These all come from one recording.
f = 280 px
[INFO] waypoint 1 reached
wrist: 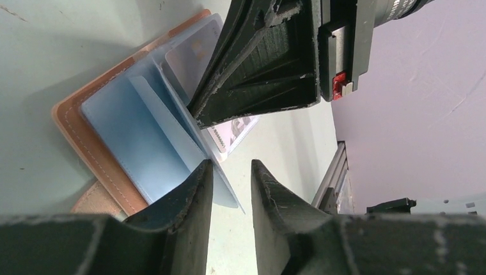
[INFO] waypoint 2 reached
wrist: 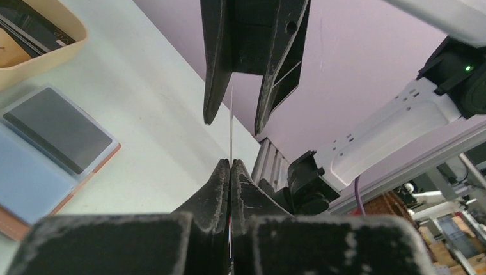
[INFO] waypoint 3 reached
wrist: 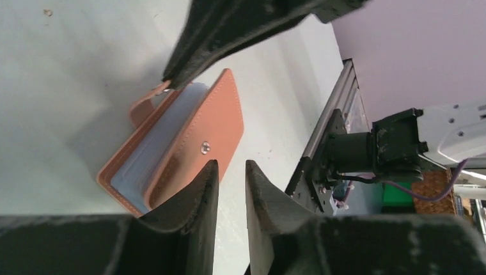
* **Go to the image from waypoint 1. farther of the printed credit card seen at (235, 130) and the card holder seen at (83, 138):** the printed credit card
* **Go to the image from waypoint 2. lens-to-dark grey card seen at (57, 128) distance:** 270 mm
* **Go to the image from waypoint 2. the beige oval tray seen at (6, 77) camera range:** 249 mm
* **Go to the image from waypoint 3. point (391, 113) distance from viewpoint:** 702 mm
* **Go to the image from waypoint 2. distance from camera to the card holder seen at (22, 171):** 230 mm
